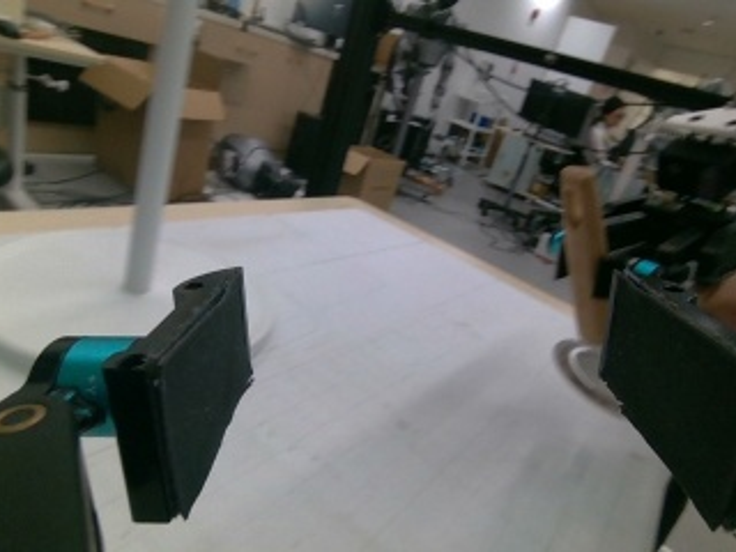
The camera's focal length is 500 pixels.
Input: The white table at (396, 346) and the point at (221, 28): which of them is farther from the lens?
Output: point at (221, 28)
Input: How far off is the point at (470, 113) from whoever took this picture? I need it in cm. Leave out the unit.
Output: 480
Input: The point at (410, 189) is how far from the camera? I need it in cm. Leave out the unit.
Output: 404
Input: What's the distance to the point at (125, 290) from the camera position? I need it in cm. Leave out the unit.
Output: 38
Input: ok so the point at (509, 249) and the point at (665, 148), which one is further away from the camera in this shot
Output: point at (509, 249)
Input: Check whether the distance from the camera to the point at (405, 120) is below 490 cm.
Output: Yes
